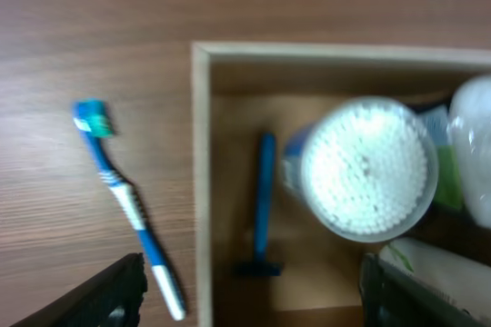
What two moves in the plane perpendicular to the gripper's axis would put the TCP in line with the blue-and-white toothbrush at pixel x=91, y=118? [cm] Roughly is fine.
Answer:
left by 12 / up by 1
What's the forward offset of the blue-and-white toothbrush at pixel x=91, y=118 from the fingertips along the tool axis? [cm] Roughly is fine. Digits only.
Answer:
14
